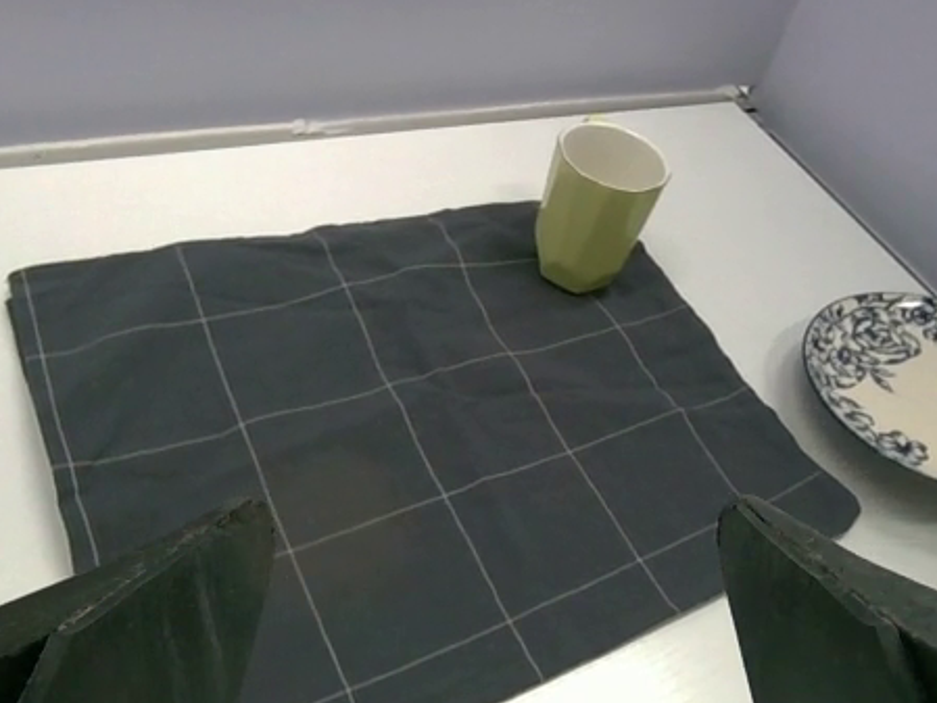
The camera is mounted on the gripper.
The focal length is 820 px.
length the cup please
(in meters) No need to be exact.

0.13 meters

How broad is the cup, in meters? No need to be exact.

0.07 meters

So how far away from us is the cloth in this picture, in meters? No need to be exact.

0.52 meters

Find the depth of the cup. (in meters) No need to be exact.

0.61 meters

